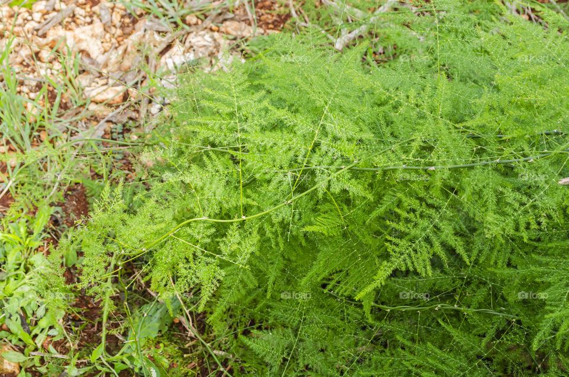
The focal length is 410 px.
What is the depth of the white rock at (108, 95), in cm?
301.2
